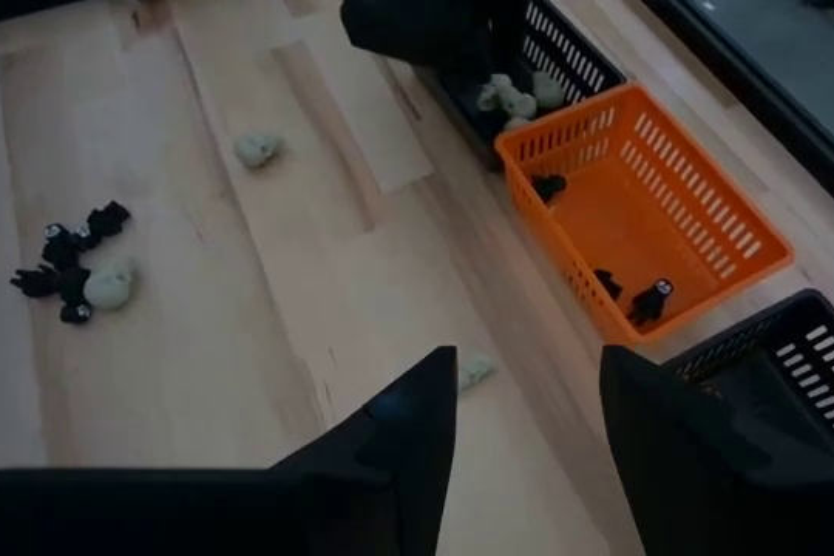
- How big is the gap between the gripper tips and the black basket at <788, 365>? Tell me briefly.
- Approximately 25.9 cm.
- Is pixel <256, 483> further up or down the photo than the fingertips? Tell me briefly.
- In the photo, pixel <256, 483> appears further down.
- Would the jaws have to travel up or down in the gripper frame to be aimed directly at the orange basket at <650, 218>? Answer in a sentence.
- Go down.
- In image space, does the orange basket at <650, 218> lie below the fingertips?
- No.
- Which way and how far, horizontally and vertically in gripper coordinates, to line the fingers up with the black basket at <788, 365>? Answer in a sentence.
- The gripper should go 17.4 cm right and 9.6 cm down.
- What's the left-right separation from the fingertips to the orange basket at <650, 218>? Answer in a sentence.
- That's 11.1 cm right.
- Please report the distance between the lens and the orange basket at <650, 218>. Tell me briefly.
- Maybe 35.3 cm.
